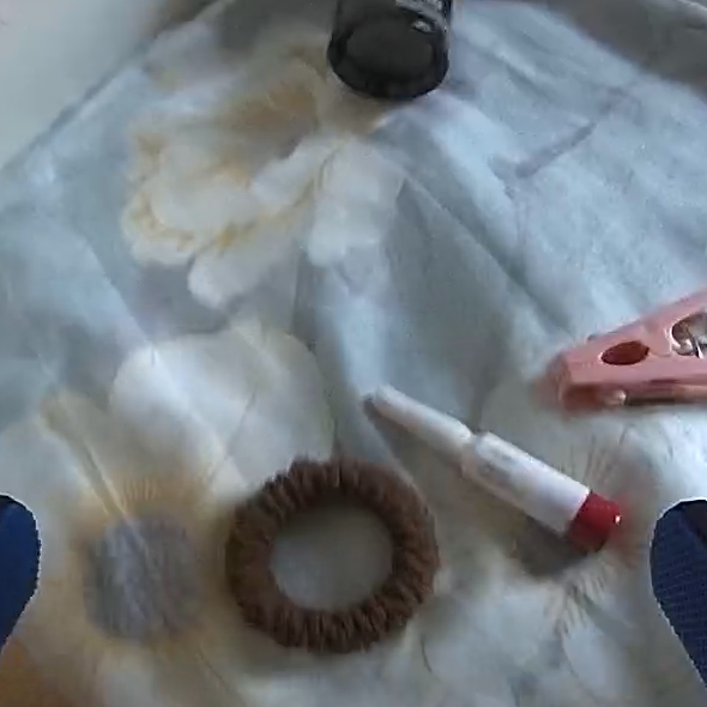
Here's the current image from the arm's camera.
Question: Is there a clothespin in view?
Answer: Yes, a pink one.

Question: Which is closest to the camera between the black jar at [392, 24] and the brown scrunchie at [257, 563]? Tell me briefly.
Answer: Should be the brown scrunchie.

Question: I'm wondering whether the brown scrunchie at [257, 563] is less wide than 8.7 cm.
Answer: yep

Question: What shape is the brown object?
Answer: A ring.

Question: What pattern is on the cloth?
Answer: Floral

